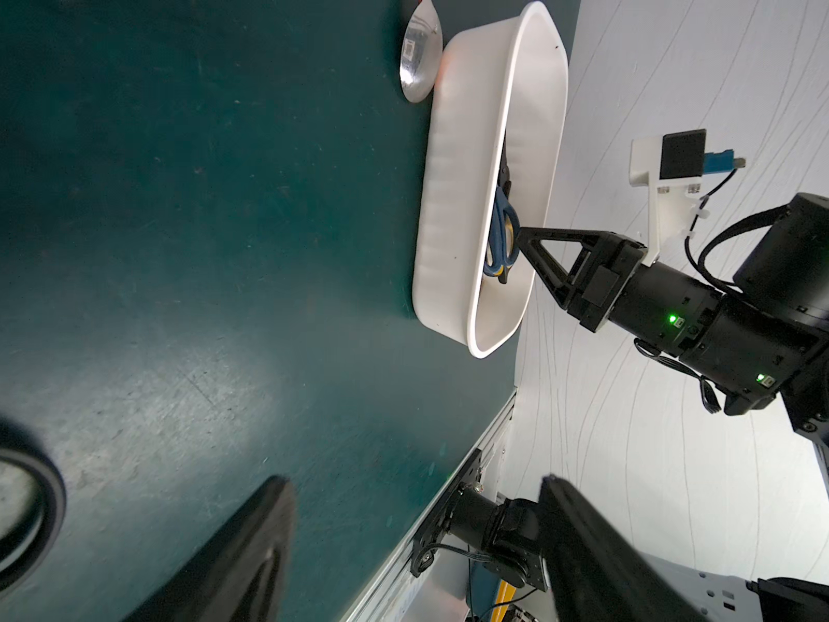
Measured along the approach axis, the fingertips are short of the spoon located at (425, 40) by 0.205 meters.
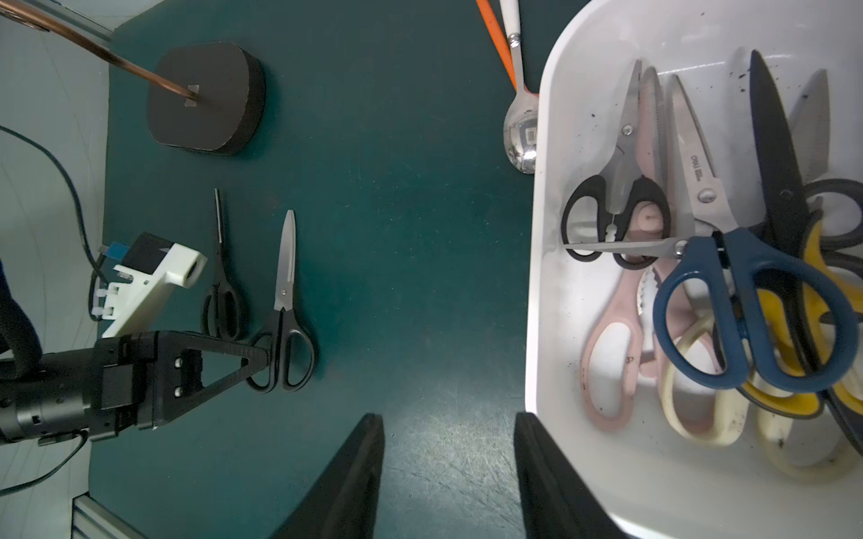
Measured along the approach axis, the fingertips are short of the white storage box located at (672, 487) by 0.033 meters.
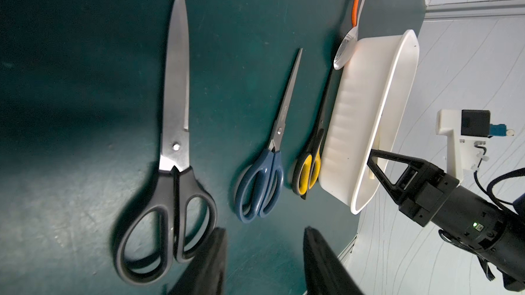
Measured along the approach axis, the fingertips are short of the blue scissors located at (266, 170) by 0.092 meters.
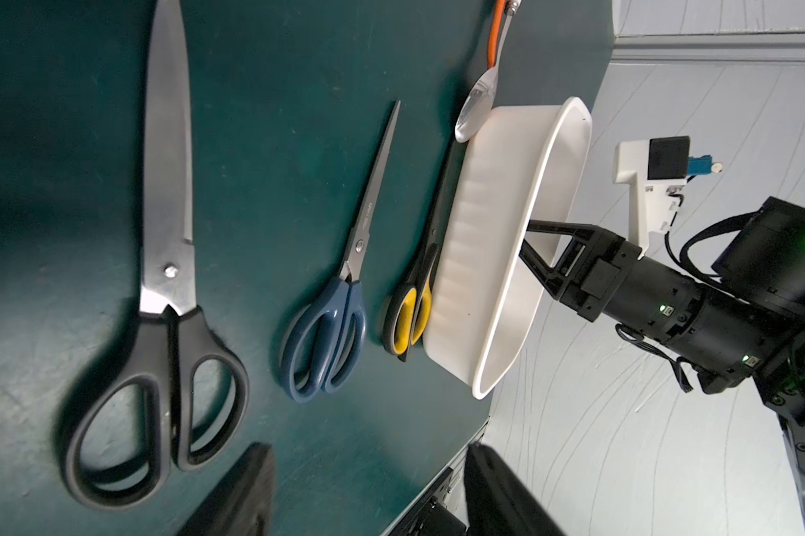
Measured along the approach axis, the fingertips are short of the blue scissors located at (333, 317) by 0.100 meters.
